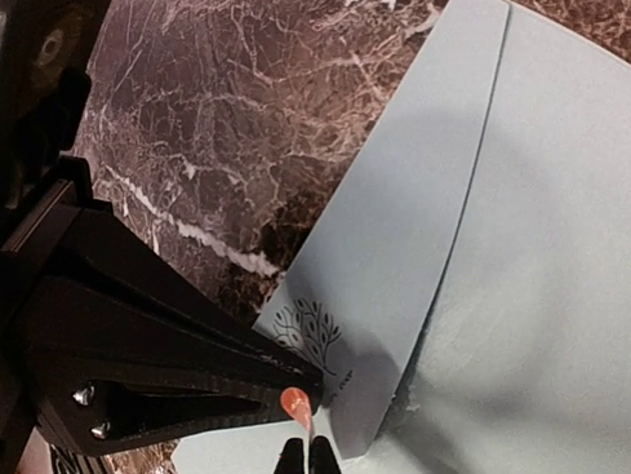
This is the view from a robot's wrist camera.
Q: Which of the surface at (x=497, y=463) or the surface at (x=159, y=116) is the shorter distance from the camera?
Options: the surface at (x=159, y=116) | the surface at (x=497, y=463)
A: the surface at (x=497, y=463)
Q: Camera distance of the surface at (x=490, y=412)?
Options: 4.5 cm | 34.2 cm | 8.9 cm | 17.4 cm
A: 8.9 cm
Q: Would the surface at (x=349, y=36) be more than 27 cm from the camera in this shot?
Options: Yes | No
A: No
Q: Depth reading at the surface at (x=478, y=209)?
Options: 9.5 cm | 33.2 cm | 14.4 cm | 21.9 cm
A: 9.5 cm
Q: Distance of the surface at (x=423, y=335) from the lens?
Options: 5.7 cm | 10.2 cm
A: 10.2 cm
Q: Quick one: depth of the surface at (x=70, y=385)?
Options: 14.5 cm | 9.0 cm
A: 9.0 cm
